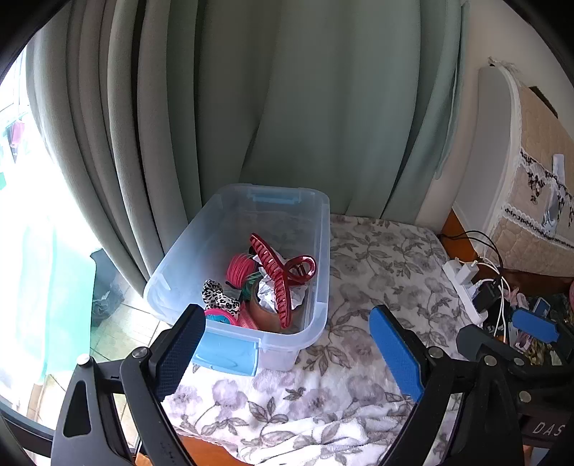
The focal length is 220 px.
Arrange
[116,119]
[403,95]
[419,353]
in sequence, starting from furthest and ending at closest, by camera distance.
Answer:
[403,95] → [116,119] → [419,353]

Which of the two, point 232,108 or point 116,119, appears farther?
point 232,108

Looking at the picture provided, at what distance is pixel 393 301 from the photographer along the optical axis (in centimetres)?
39.9

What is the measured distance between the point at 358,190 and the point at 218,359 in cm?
50.5

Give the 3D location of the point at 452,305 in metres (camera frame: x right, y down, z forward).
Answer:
(0.378, 0.158, 0.380)

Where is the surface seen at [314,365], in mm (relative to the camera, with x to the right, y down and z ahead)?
(43, 208, 301)

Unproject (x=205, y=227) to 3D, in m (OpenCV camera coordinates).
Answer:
(-0.134, -0.010, 0.349)

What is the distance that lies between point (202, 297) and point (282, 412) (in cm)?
22.4

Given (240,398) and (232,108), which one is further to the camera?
(232,108)

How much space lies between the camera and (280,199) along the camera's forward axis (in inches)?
16.91

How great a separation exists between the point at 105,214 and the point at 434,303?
66.8cm

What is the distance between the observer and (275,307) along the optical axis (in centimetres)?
28.7

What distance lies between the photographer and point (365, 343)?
329 mm

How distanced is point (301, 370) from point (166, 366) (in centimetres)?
28.8

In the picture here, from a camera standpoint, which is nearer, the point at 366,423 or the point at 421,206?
the point at 366,423

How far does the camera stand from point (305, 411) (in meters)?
0.241

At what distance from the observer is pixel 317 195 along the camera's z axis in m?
0.398

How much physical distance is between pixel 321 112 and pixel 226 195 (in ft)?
0.885

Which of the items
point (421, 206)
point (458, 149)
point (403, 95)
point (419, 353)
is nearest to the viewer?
point (419, 353)

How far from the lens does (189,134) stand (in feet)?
1.168

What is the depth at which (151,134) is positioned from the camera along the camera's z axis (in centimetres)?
23.1

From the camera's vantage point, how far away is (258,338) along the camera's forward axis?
0.185 meters

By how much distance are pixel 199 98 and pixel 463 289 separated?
0.726m
